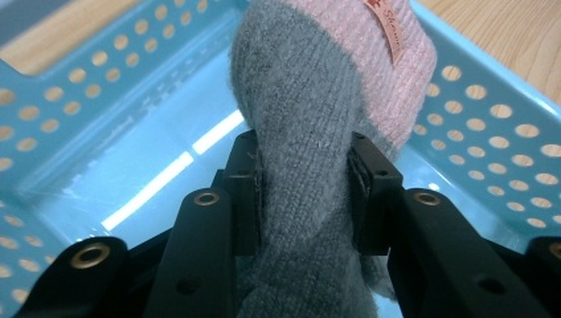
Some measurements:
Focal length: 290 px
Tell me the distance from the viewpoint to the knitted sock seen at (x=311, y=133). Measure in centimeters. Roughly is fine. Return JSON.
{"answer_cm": 9}
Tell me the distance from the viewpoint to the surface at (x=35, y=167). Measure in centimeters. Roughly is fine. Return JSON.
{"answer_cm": 17}
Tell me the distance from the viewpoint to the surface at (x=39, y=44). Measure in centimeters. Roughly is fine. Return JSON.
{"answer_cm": 20}
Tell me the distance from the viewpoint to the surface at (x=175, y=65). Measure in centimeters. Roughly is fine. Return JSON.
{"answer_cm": 21}
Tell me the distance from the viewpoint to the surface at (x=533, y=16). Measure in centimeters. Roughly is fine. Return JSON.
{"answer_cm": 26}
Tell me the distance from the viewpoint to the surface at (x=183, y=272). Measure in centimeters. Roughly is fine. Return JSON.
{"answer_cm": 5}
